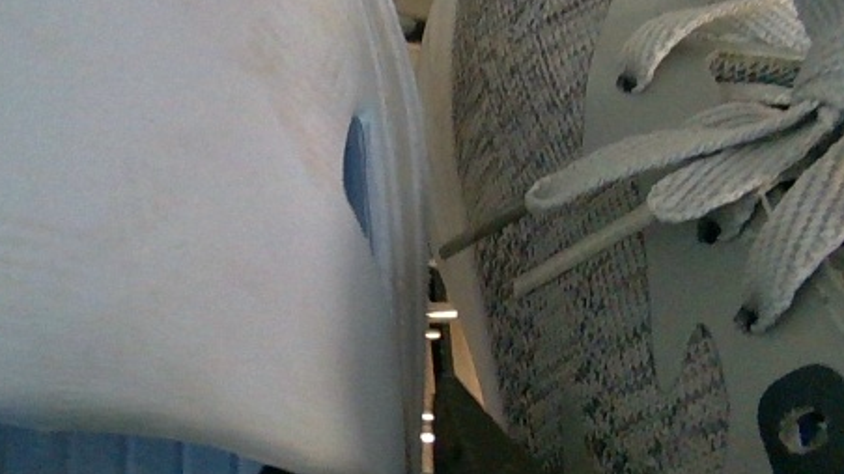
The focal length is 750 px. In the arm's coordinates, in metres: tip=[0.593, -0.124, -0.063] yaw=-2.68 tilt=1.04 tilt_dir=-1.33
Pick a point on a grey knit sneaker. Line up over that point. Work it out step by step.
Grey knit sneaker: pixel (613, 239)
Going straight down, the gripper lands at: (391, 395)
Offset right in the picture ≈ 0.023 m
Offset up in the picture ≈ 0.017 m
Picture right, in the arm's axes = (cos(yaw), sin(yaw)) = (cos(-2.68), sin(-2.68)) = (-0.895, -0.445)
Picture up, in the arm's axes = (-sin(yaw), cos(yaw)) = (0.445, -0.895)
Move = offset right * picture right + offset up * picture up = 0.023 * (-0.895, -0.445) + 0.017 * (0.445, -0.895) = (-0.013, -0.025) m
Target = tip + move = (0.593, -0.124) + (-0.013, -0.025) = (0.580, -0.149) m
Length of the move = sqrt((-0.013)^2 + (-0.025)^2) = 0.028 m
Lined up before the move (within 0.02 m)? 0.028 >= 0.02, so no
